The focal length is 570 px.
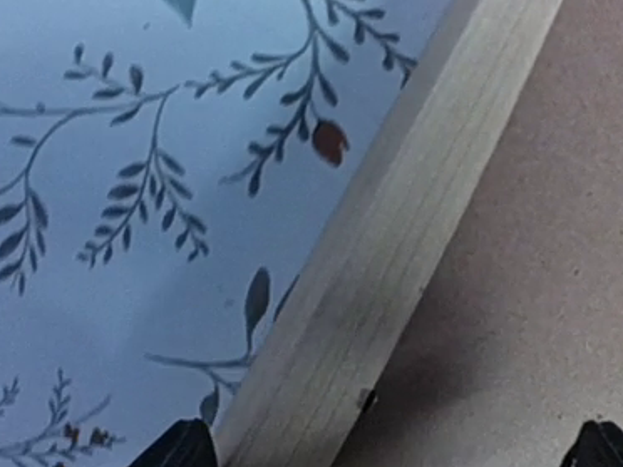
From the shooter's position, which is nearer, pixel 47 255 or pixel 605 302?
pixel 47 255

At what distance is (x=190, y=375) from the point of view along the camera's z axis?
0.408ft

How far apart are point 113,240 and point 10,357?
3.7 centimetres

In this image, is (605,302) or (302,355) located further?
(605,302)

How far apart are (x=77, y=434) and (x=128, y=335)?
0.027 metres

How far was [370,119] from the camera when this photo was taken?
13.1cm

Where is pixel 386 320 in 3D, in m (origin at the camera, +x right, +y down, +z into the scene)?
(0.016, 0.019, 0.120)

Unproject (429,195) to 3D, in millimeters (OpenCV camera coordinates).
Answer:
(25, -8, 121)

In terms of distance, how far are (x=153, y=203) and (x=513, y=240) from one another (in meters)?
0.085

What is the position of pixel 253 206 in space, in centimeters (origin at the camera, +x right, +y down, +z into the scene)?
(-1.3, -0.6, 12.6)

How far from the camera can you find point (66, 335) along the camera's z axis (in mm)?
119

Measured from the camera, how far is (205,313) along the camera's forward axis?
0.125 m

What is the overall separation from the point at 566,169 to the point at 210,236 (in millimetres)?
91

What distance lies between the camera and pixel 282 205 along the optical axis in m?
0.127

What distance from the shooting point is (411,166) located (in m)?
0.119

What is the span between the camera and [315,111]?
129 mm

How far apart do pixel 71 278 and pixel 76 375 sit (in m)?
0.022

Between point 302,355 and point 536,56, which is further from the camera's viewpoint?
point 536,56

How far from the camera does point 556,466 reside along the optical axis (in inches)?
5.45

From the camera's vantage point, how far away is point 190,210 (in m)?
0.124
